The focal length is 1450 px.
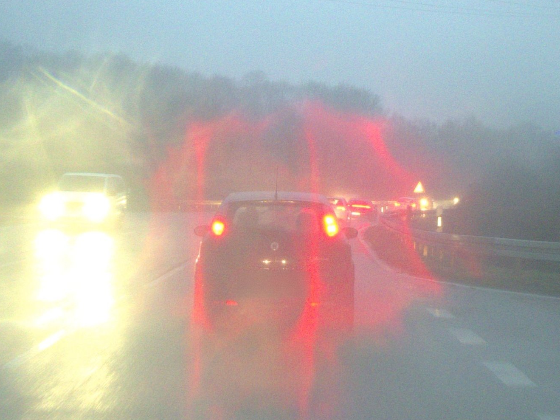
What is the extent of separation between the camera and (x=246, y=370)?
13732 millimetres

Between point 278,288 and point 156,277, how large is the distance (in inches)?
46.3

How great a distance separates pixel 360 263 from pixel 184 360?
6.23ft

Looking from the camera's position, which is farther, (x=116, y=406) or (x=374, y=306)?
(x=374, y=306)

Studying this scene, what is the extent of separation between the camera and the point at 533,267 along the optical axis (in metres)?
25.1

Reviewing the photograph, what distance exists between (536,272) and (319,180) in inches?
458

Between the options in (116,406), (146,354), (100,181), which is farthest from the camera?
(100,181)

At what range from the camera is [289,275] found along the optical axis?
13.7m

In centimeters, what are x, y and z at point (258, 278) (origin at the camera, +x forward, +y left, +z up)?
(1373, 20, -64)

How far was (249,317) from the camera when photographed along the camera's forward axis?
13.7 m

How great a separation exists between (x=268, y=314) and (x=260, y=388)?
70 centimetres

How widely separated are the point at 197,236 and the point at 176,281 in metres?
0.47

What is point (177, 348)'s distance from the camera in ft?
44.2

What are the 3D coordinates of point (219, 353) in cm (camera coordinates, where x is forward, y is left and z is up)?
(1362, 57, -133)

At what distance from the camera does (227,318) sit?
13.7m

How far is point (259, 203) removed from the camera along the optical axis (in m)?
13.7

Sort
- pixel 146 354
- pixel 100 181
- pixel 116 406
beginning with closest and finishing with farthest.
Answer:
pixel 116 406 < pixel 146 354 < pixel 100 181

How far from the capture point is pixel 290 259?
1372 centimetres

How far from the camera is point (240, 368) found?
13613 millimetres

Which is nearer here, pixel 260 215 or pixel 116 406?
pixel 116 406

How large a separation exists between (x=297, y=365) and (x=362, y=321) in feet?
2.42

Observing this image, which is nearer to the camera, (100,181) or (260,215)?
(260,215)

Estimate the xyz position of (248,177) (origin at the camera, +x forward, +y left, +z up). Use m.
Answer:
(13.67, 0.30, 0.31)
